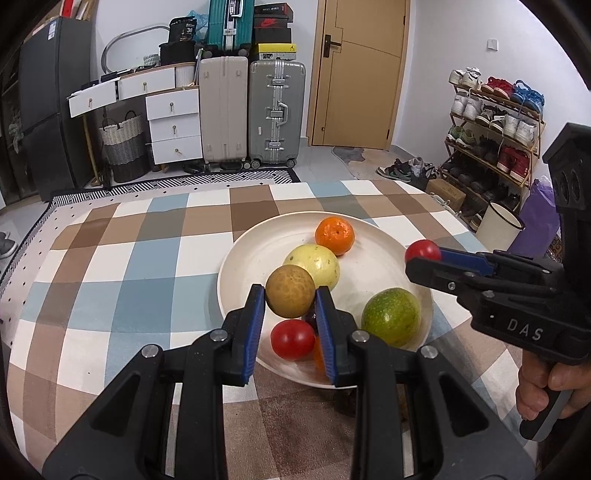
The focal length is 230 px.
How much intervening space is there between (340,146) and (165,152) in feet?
5.469

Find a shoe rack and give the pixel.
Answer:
(494, 121)

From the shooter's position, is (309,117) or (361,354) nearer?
(361,354)

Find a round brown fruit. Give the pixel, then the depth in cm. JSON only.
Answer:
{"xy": [290, 291], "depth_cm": 11.7}

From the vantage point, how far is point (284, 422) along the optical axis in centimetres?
13.9

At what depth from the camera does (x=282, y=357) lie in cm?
16.9

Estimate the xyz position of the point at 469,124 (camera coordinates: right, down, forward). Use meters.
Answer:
(1.356, -0.869, 1.222)

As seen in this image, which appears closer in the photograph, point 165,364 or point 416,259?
point 165,364

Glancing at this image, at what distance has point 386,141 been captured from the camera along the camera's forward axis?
88.71 inches

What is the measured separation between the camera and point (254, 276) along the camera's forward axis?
24.2cm

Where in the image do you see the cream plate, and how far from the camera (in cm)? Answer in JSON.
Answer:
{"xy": [258, 252], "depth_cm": 26.3}

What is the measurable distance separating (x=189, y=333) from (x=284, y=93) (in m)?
1.541

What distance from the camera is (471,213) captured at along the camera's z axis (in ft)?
4.308

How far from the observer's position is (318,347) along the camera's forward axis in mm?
167

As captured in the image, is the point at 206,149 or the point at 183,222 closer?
the point at 183,222

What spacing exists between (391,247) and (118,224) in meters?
0.404

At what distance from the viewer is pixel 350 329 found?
0.278 feet

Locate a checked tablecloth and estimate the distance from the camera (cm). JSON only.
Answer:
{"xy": [139, 259], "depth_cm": 24.8}

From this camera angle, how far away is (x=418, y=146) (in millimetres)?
1979

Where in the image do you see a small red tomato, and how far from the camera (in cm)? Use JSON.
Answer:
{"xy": [291, 339], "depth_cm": 16.5}

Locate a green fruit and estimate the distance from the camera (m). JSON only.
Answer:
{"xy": [390, 317], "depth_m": 0.160}

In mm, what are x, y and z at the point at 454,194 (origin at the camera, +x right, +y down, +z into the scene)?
(1094, -305, 1282)

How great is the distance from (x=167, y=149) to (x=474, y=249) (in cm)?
175.5
